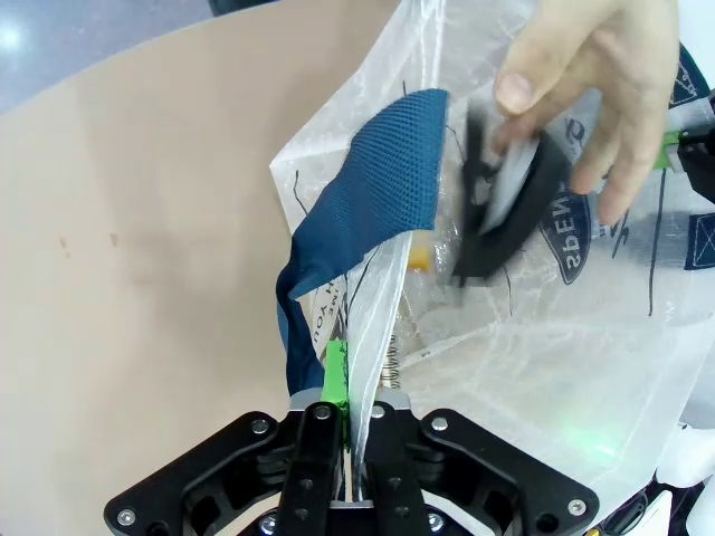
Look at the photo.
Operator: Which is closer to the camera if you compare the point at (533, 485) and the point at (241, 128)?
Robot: the point at (533, 485)
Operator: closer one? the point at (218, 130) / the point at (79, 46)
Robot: the point at (218, 130)
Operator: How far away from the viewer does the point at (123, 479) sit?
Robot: about 13.5 inches
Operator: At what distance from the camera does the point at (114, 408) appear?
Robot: about 13.6 inches
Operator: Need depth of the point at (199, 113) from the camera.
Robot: about 14.6 inches
